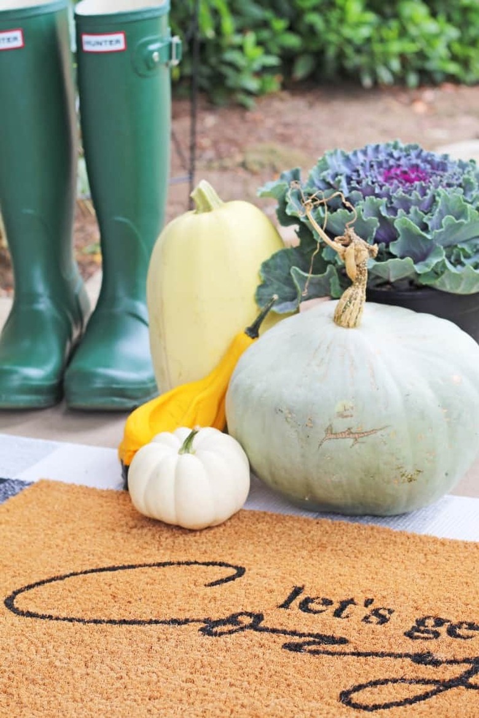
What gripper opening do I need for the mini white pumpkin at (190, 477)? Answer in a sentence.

Width-wise, the mini white pumpkin at (190, 477) comes in at 0.10 m.

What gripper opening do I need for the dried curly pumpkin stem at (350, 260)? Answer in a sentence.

Width-wise, the dried curly pumpkin stem at (350, 260) comes in at 0.05 m.

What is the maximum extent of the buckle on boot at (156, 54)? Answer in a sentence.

Judging from the image, the buckle on boot at (156, 54) is about 0.05 m long.

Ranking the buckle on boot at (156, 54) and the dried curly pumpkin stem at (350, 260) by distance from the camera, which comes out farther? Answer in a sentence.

Between the buckle on boot at (156, 54) and the dried curly pumpkin stem at (350, 260), the one lying at greater depth is the buckle on boot.

